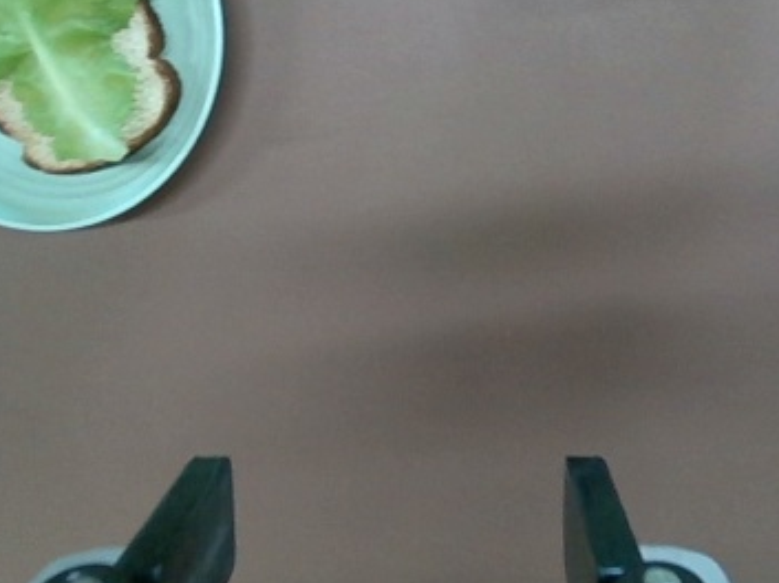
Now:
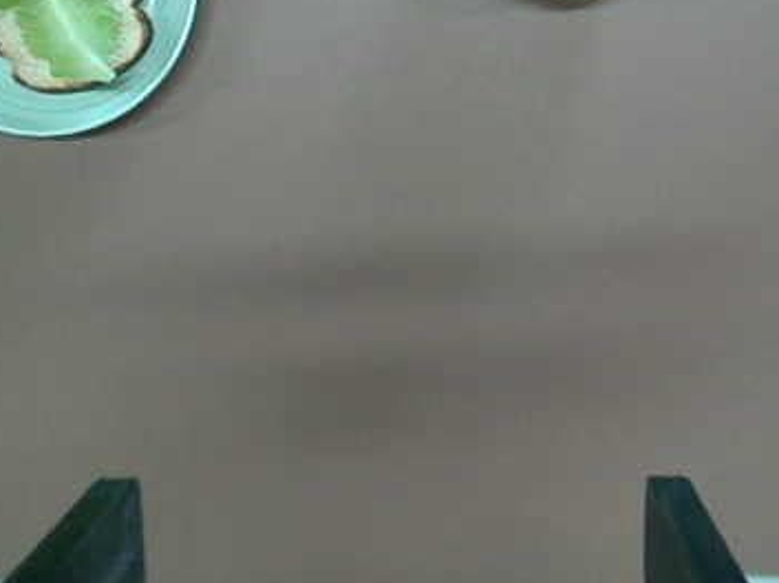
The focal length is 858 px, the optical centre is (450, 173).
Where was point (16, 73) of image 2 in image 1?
[27, 156]
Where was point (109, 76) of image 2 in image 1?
[119, 152]
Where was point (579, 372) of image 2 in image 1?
[776, 477]
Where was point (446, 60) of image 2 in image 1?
[554, 77]
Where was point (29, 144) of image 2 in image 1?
[53, 240]
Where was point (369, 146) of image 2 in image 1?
[464, 201]
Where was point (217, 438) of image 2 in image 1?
[313, 578]
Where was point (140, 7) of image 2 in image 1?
[160, 57]
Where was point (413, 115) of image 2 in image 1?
[517, 155]
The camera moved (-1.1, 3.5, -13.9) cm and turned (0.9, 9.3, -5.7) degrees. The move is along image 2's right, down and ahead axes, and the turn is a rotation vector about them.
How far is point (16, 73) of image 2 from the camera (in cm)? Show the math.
In image 1: (27, 156)
Lens distortion: small
Corrected for the turn = (27, 156) rotated by (-0.9, -9.3, 5.7) degrees = (-159, 115)
Shift in x = -159 - 16 = -175 px
Pixels from centre = -159 - 450 = -609 px
Depth = (focal length * move right - pixels from centre * move ahead) / shift = (858 * (-1.1) - (-609) * (-13.9)) / (-175) = (-943.8 - 8465.1) / (-175) = -9408.9 / (-175) = 53.8 cm
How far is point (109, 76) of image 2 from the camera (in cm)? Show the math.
In image 1: (119, 152)
Lens distortion: small
Corrected for the turn = (119, 152) rotated by (-0.9, -9.3, 5.7) degrees = (-49, 122)
Shift in x = -49 - 109 = -158 px
Pixels from centre = -49 - 450 = -499 px
Depth = (focal length * move right - pixels from centre * move ahead) / shift = (858 * (-1.1) - (-499) * (-13.9)) / (-158) = (-943.8 - 6936.1) / (-158) = -7879.9 / (-158) = 49.9 cm
